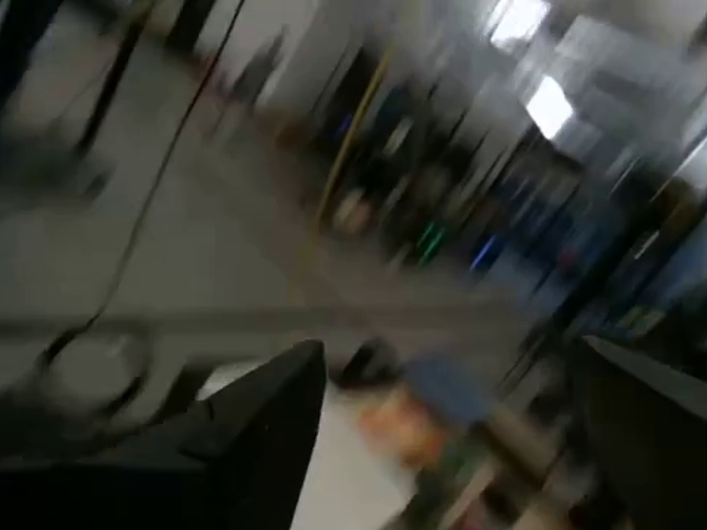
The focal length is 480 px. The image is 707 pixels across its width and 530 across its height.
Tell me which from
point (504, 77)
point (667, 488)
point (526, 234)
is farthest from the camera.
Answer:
point (526, 234)

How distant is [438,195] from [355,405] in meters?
3.799

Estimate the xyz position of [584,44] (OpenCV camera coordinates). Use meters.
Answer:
(1.596, -1.529, 3.152)

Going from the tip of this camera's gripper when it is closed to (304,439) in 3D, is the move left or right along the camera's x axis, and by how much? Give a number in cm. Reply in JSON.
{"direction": "left", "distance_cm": 3.1}

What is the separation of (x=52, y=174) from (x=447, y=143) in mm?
2855

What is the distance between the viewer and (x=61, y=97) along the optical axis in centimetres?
292.9

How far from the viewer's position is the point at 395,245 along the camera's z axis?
4.484 m

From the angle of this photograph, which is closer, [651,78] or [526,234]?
[651,78]

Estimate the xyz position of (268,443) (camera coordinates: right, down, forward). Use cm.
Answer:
(-1.3, 2.8, 7.6)

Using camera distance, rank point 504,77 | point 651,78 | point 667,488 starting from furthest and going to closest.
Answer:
point 504,77, point 651,78, point 667,488

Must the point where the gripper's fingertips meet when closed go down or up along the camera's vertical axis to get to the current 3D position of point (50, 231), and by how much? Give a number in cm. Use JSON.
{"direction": "up", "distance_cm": 16.0}

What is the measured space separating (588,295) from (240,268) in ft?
6.598

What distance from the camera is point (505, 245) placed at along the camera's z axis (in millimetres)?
4254

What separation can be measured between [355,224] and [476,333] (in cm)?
153.2

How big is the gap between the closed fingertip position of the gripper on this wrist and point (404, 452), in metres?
0.524

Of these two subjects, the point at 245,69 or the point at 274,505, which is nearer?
the point at 274,505

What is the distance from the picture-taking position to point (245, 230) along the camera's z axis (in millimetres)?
3268

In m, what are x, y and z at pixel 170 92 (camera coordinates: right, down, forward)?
(-1.451, -1.381, 3.969)

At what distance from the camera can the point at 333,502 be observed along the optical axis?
48.3 cm

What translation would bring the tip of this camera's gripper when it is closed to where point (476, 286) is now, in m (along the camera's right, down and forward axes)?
(1.137, 0.181, 4.281)

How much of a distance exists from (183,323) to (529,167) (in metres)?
3.121

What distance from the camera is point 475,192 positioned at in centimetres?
417.5

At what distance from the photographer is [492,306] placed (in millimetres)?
4392

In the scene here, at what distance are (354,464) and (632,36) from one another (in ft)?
11.724

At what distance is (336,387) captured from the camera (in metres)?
0.671

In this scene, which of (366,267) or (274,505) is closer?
(274,505)

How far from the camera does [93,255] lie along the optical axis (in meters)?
2.157
